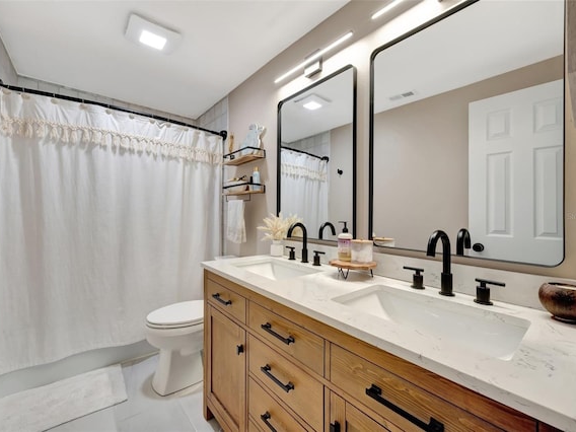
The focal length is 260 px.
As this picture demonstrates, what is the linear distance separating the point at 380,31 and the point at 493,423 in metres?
1.53

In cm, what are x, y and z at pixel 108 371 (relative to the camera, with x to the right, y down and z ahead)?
(-137, 118, 194)

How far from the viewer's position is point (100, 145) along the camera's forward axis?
1.93 metres

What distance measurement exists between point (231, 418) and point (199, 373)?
751mm

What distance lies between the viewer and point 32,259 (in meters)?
1.68

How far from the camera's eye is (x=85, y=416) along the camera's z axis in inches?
59.5

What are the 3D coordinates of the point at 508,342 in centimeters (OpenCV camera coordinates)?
(63, 36, 79)

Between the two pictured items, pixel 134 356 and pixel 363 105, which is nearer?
pixel 363 105

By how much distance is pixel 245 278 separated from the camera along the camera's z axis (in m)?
1.16

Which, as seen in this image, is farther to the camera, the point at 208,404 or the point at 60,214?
the point at 60,214

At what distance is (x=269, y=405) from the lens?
39.2 inches

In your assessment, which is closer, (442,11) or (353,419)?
(353,419)

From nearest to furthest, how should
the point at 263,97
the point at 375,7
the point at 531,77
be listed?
1. the point at 531,77
2. the point at 375,7
3. the point at 263,97

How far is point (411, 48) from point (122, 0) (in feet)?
4.96

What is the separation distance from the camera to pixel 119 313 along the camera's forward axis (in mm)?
2006

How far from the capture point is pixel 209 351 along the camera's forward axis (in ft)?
4.77

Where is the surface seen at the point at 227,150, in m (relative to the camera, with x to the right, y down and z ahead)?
(-0.58, -0.62, 2.47)

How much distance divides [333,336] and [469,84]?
1.08m

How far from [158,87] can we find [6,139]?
115cm

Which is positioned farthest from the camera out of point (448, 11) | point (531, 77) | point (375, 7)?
point (375, 7)

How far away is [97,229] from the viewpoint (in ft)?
6.32

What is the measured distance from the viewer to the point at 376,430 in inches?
26.2

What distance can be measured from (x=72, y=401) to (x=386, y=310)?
2.02 metres
